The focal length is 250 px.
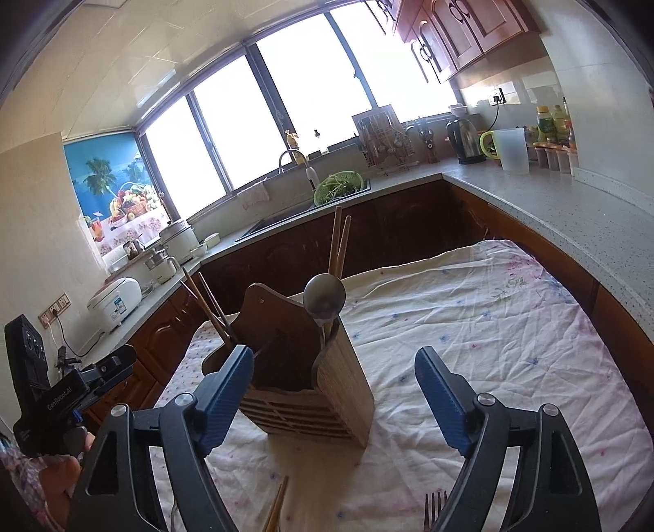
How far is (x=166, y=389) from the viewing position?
0.444 m

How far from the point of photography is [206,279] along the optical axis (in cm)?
144.5

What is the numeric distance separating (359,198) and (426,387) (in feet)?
3.583

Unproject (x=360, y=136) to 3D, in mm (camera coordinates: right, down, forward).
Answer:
(165, -838, 1282)

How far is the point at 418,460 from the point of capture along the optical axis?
19.1 cm

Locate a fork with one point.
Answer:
(436,512)

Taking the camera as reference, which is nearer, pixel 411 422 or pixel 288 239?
pixel 411 422

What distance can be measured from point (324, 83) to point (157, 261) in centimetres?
167.3

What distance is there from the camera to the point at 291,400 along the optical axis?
7.79 inches

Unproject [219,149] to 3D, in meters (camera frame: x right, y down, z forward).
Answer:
(-0.938, -1.098, 1.744)

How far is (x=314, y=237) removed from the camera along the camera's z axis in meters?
1.233

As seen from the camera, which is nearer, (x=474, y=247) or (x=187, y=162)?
(x=474, y=247)

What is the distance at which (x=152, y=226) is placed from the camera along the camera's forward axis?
175.0cm

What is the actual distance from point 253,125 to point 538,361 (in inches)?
83.01

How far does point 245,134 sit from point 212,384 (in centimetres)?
209.1

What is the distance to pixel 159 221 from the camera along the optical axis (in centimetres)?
184.2

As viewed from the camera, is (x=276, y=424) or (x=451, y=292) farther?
(x=451, y=292)

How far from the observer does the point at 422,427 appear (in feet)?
0.732
